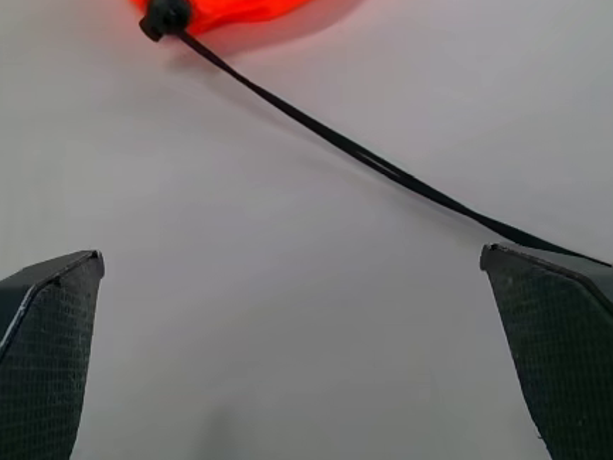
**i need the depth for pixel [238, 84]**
205 millimeters

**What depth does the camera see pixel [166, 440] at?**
126 millimeters

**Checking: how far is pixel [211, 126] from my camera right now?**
192 millimeters

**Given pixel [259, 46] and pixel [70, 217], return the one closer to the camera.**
Pixel [70, 217]

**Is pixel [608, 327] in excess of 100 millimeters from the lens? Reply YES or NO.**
NO

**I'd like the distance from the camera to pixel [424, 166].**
189 millimeters

